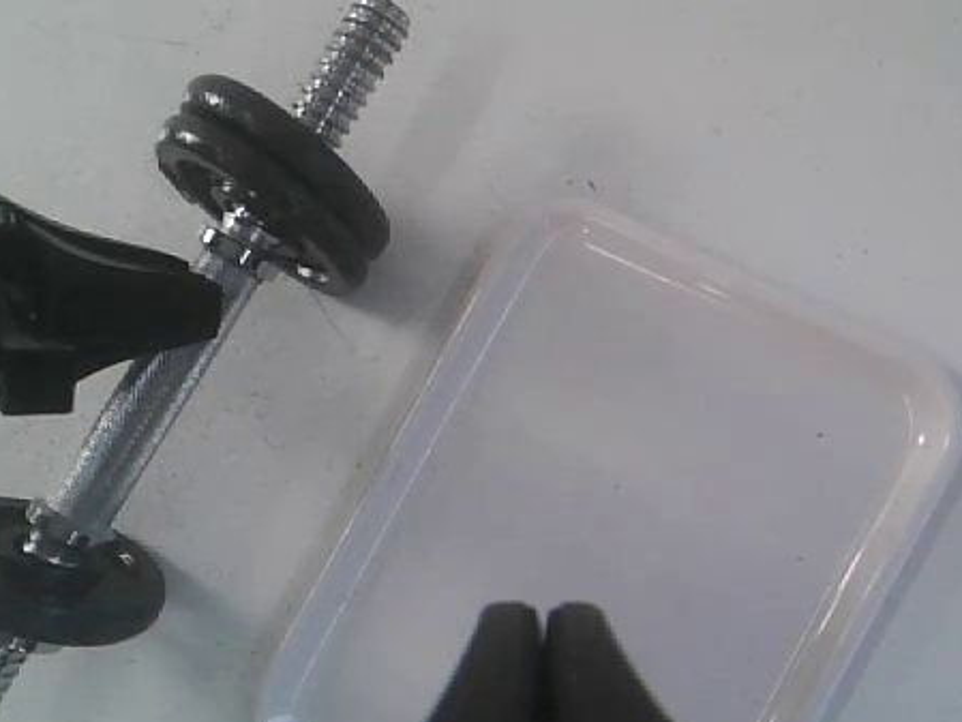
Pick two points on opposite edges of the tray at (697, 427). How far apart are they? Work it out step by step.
Actual span ≈ 20.6 cm
Opposite edges: (387, 452), (833, 696)
Span in pixels = √((833 - 387)² + (696 - 452)²) = 508 px
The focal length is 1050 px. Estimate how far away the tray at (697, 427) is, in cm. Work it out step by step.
Depth = focal length · actual span / span in pixels = 1050 · 20.6 / 508 = 42.6 cm
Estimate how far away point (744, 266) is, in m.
0.44
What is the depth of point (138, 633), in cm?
42.9
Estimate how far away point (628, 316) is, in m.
0.45
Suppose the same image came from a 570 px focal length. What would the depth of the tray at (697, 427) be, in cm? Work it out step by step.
Depth = focal length · actual span / span in pixels = 570 · 20.6 / 508 = 23.1 cm
